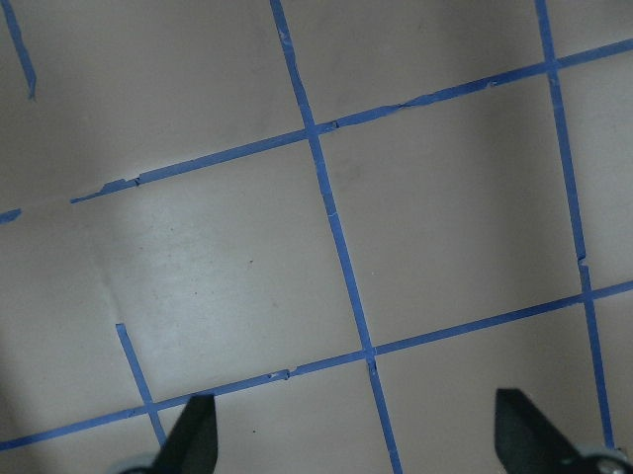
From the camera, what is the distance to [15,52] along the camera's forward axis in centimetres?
43.2

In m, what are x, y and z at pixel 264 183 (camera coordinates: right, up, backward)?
(-0.054, 0.054, -0.459)

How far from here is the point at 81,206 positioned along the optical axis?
1.514 feet

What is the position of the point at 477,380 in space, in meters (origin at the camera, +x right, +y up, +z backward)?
(0.174, -0.158, -0.504)

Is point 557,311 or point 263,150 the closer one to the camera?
point 263,150

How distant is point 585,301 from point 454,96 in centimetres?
25.9

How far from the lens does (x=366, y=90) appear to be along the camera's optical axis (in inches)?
17.44

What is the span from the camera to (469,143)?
45.4 centimetres

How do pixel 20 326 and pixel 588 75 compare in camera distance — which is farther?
pixel 20 326

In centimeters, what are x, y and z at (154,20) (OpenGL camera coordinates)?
(-15.3, 20.3, -42.9)

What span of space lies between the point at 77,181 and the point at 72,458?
0.314 meters

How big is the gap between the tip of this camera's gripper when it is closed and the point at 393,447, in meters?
0.409

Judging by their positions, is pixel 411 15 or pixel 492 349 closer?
pixel 411 15

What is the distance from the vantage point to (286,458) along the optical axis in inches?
20.49

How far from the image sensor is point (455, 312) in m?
0.488

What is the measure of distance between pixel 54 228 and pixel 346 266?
29.9 cm

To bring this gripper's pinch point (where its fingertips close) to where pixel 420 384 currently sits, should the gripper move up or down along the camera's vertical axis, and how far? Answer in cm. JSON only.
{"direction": "down", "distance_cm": 10.4}

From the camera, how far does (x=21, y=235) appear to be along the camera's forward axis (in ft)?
1.530

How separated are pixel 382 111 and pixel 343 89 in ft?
0.140

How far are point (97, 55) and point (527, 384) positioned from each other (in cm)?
55.7

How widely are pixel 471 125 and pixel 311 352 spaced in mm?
285

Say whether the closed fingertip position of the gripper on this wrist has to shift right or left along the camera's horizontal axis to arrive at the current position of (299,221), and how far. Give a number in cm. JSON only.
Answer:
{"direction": "left", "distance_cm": 3.1}

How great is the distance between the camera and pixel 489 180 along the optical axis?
461mm

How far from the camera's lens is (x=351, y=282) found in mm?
480

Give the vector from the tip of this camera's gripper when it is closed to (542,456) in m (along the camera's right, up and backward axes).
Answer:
(0.043, 0.003, 0.047)
